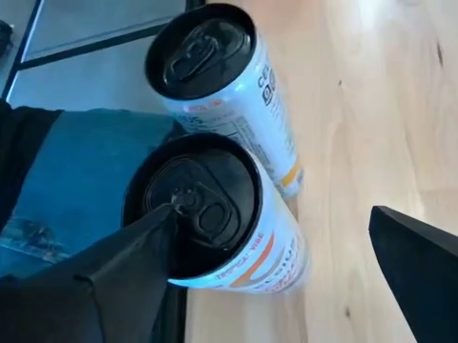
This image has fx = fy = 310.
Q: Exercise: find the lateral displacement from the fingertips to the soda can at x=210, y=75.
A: Left by 27 millimeters
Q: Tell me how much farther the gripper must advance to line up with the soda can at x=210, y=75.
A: 34 millimeters
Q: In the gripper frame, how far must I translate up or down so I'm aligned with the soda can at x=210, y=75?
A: Up by 49 millimeters
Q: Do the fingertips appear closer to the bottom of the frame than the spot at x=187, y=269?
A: No
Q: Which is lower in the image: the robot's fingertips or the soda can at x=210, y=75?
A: The robot's fingertips
